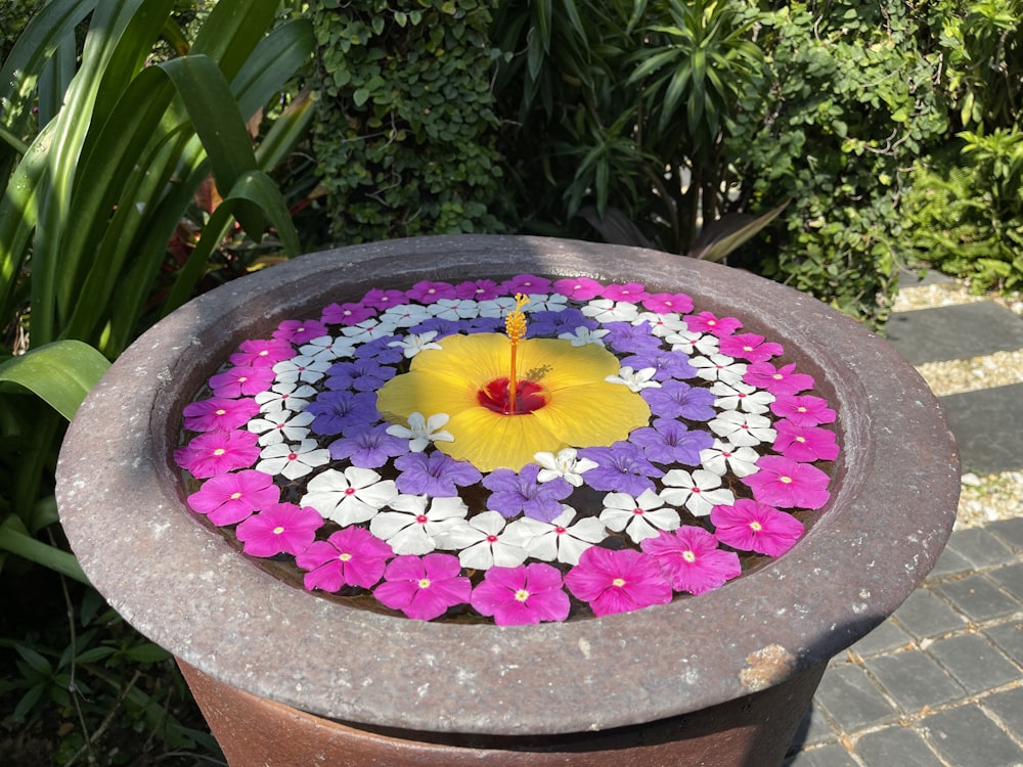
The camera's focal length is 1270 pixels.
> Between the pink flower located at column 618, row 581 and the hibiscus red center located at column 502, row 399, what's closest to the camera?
The pink flower.
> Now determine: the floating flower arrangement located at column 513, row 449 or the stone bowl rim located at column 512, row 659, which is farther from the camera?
The floating flower arrangement.
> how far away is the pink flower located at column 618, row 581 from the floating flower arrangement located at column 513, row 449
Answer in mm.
Around 111mm.
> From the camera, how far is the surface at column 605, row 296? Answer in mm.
Around 796mm.
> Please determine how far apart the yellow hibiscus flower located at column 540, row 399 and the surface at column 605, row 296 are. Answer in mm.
Around 146mm.
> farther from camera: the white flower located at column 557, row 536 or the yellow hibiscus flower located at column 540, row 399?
The yellow hibiscus flower.
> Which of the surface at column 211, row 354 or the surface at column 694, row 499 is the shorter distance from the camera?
The surface at column 694, row 499.
